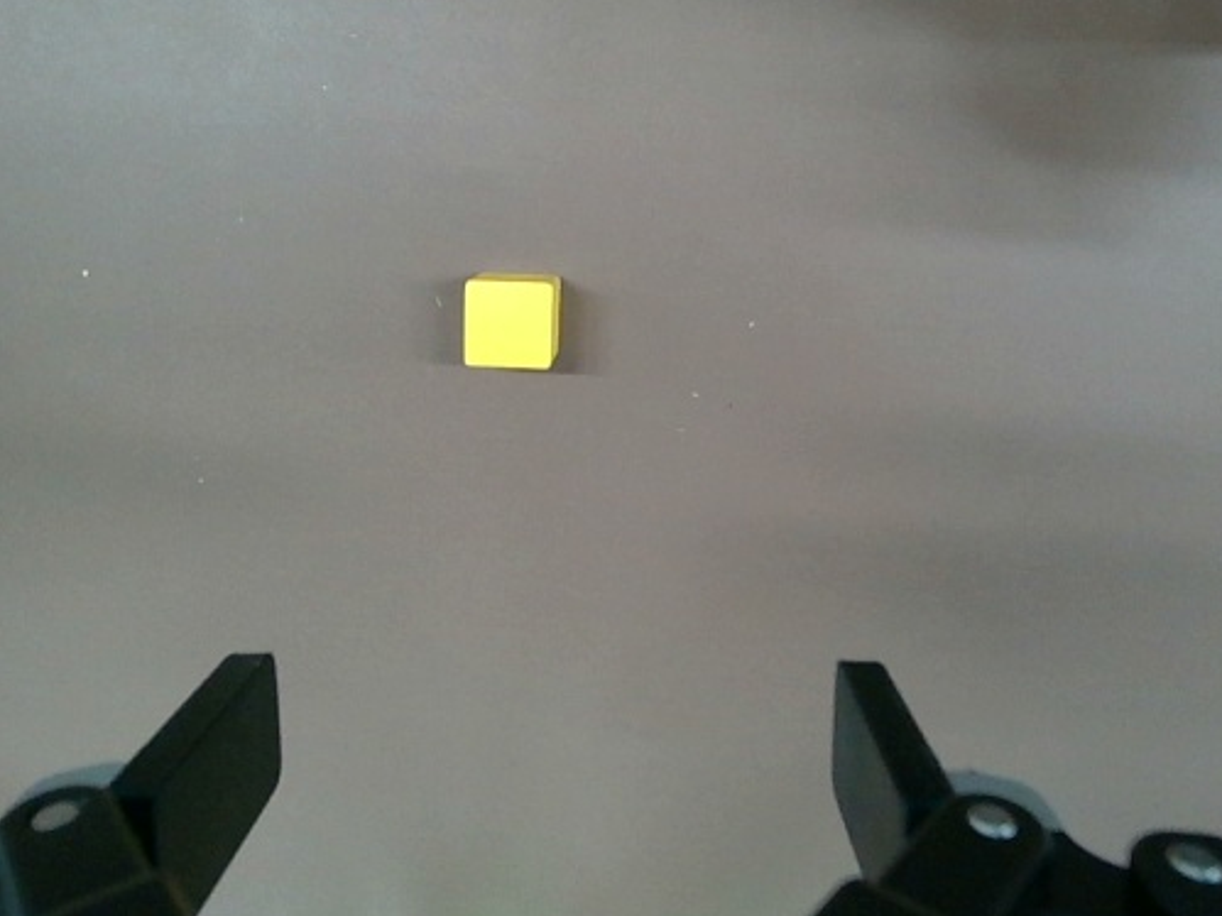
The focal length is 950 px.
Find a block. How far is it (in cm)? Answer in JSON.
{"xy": [510, 324], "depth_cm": 53.1}
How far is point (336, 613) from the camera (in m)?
0.618
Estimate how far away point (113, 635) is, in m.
0.624
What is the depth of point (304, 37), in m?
0.553
